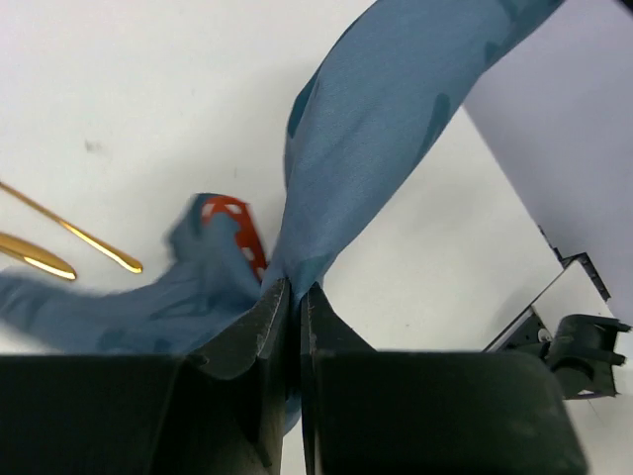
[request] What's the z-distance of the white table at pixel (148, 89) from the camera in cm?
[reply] The scene depth at the white table at pixel (148, 89) is 44.9 centimetres.
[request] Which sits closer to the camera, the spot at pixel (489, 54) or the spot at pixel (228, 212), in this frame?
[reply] Of the spot at pixel (489, 54) and the spot at pixel (228, 212), nearest the camera position is the spot at pixel (489, 54).
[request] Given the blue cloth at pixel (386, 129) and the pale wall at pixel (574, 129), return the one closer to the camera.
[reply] Of the pale wall at pixel (574, 129) and the blue cloth at pixel (386, 129), the one nearer the lens is the blue cloth.
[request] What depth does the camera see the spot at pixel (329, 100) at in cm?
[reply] In camera coordinates, the spot at pixel (329, 100) has a depth of 16.9 centimetres.
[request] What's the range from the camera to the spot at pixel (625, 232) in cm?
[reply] The spot at pixel (625, 232) sits 65.3 centimetres from the camera.
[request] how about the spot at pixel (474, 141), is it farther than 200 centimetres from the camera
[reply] No
